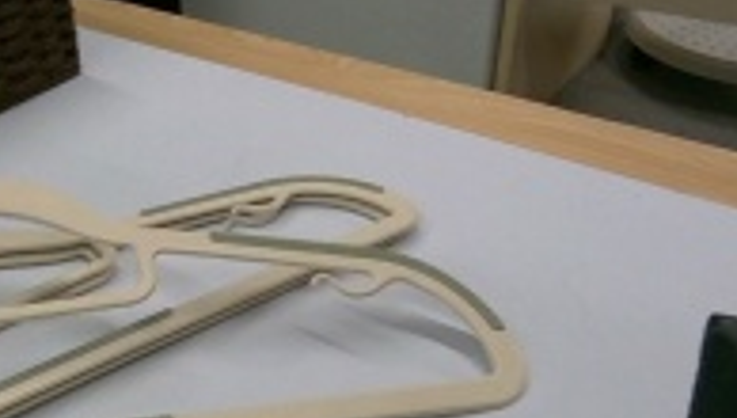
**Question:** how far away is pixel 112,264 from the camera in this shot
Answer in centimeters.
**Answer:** 36.5cm

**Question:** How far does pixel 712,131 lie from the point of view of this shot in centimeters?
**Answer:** 177.5cm

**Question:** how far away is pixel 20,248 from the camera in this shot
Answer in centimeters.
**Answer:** 36.5cm

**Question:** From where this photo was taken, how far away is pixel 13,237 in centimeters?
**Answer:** 37.0cm

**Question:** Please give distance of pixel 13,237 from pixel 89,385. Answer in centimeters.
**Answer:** 10.4cm

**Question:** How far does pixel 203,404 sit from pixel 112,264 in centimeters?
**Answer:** 9.8cm

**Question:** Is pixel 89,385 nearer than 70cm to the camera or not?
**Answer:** yes

